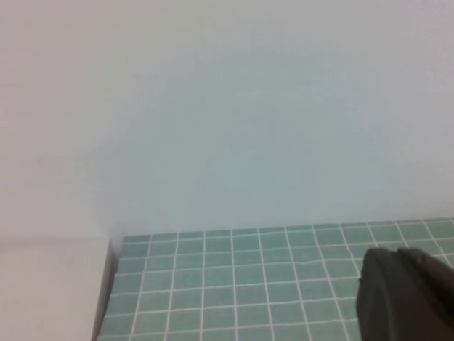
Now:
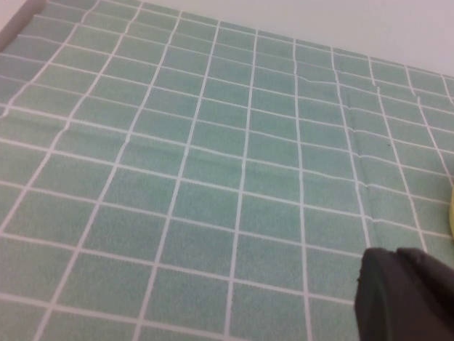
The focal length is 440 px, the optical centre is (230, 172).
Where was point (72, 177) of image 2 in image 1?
out of view
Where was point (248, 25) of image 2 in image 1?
[251, 228]
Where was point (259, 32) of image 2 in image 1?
[260, 230]
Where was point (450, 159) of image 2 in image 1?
hidden
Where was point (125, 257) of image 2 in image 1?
out of view
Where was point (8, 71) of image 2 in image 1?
[115, 329]
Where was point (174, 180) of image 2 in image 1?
out of view
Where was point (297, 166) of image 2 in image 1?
out of view
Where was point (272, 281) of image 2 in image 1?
out of view
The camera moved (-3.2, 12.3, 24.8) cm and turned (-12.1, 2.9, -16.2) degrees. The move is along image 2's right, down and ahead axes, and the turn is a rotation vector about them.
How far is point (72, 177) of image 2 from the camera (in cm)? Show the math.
Same point in image 1: out of view, so can't triangulate
Depth ≈ 32.3 cm
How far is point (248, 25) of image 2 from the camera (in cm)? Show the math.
Same point in image 1: (251, 228)
Lens distortion: small
With the camera's turn undone = (251, 228) rotated by (12.1, -2.9, 16.2) degrees = (226, 136)
Shift in y = 136 − 25 = 111 px
Pixels from centre = 136 − 172 = -36 px
Depth = (focal length × move down − pixels from centre × move ahead) ÷ shift = (440 × 12.3 − (-36) × 24.8) ÷ 111 = (5412 − (-892.8)) ÷ 111 = 6304.8 ÷ 111 = 56.8 cm
